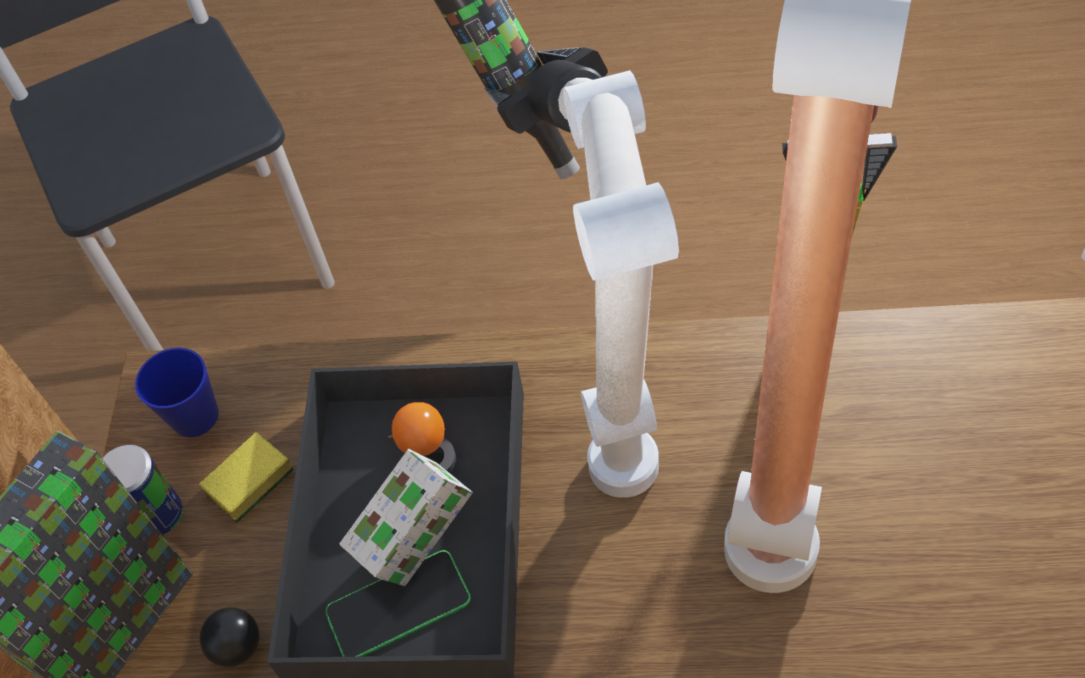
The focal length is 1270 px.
**Question:** Is the box at (405, 519) more in the foreground than the cup at (176, 385)?
**Answer:** yes

**Question:** What's the camera's distance to the ball at (229, 636)? In m, please.
**Answer:** 1.41

**Question:** So how far away from us is the bottle at (504, 63) in this picture? In m, please.
**Answer:** 1.54

**Question:** Would you say the spot at pixel (846, 125) is behind the spot at pixel (177, 433), depth-wise, from the camera's view?
**Answer:** no

**Question:** is the spot at pixel (637, 615) further away than 1.1 meters from cam
**Answer:** yes

**Question:** how far apart the bottle at (504, 63) and the cup at (176, 385)
In m, please.
**Answer:** 0.59

